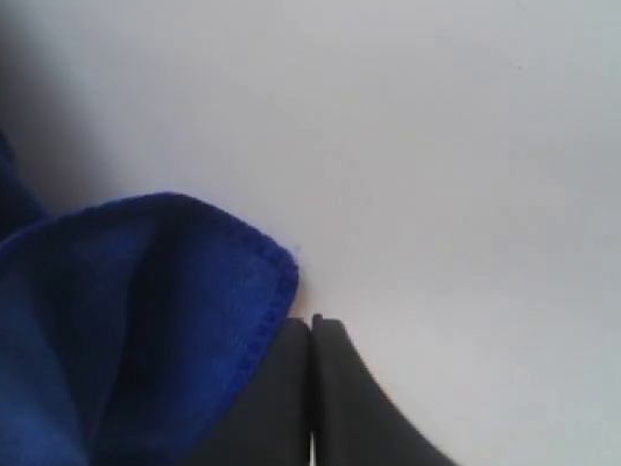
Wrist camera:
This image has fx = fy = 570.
If you measured straight from pixel (0,18) to pixel (507,295) with a ruler, what would you get?
Answer: 157 mm
Distance from pixel (19,148) to pixel (343,354)?
Answer: 113 mm
distance camera pixel (247,66)
Answer: 154 mm
What's the range from the camera to pixel (262,451)?
Answer: 73 mm
Tell me the distance between the camera and pixel (507,295).
Answer: 155 mm
Is it the case that pixel (0,18) lies farther from the camera than pixel (343,354)? (yes/no)
Answer: yes
Work out how far pixel (583,317) is from the camera's viewpoint.
Answer: 156 mm
